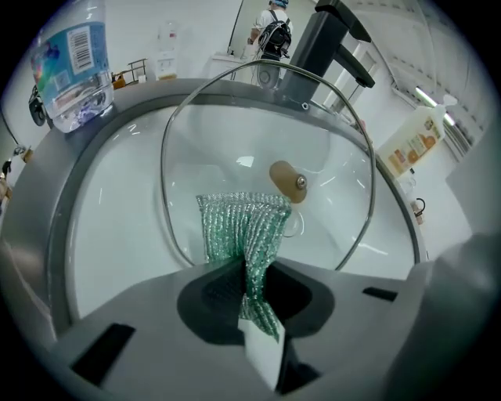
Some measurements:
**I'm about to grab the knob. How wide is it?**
0.036 metres

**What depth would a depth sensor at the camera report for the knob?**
0.154 metres

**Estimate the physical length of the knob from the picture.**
0.067 metres

